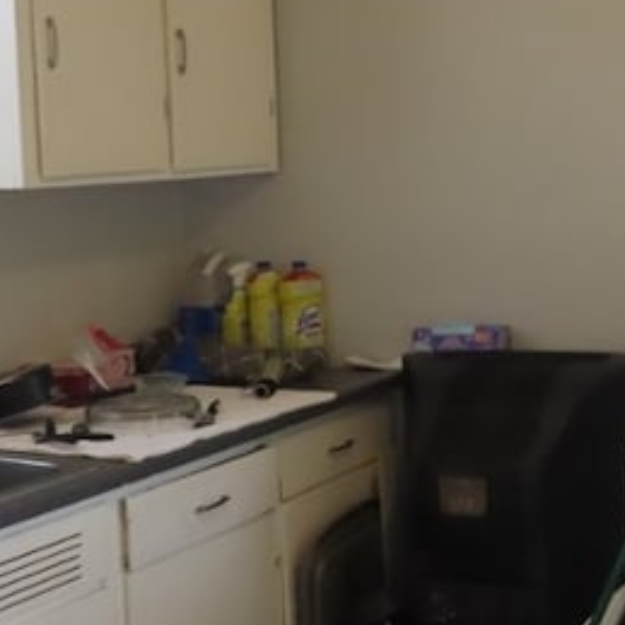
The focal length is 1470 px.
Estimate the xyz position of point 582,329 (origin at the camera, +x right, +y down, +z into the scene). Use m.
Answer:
(0.59, 0.04, 3.17)

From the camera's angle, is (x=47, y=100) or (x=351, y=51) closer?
(x=47, y=100)

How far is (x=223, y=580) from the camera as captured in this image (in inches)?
112

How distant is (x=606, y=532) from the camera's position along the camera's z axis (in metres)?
2.95

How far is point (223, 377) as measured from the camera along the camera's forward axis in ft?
11.1

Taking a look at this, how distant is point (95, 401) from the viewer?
310 centimetres

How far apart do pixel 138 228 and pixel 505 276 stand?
90 cm

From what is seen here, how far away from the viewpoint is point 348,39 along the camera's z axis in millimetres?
3398

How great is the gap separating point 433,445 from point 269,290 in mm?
572

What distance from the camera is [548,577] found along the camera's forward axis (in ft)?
9.73

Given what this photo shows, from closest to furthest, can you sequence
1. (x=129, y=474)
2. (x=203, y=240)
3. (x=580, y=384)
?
(x=129, y=474) < (x=580, y=384) < (x=203, y=240)

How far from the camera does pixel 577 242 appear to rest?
124 inches

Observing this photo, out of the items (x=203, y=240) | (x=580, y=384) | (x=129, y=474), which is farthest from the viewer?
(x=203, y=240)

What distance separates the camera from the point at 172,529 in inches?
106

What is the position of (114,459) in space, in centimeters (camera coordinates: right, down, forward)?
(-34, 26, 260)

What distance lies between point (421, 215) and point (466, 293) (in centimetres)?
21

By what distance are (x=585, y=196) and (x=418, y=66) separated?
0.50 m

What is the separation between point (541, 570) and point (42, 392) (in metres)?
1.08

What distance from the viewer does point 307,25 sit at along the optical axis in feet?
11.3

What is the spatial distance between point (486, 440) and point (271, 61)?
1.05 metres

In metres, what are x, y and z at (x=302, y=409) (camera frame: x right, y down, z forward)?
(-0.02, 0.20, 3.03)

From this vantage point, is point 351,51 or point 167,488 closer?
point 167,488
